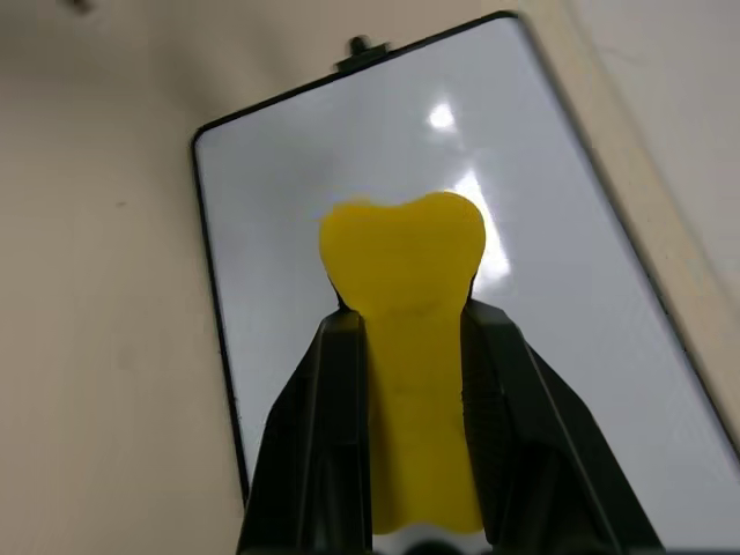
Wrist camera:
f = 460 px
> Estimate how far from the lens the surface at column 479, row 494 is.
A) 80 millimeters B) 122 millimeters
A) 80 millimeters
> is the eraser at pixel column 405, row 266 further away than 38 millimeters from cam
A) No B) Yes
B) Yes
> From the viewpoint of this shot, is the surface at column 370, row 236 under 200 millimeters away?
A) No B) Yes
B) Yes
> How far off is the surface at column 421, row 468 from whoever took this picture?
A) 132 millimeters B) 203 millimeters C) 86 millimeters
C) 86 millimeters
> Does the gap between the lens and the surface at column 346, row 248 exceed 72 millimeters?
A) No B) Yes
B) Yes
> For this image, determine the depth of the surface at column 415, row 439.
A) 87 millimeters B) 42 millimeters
A) 87 millimeters
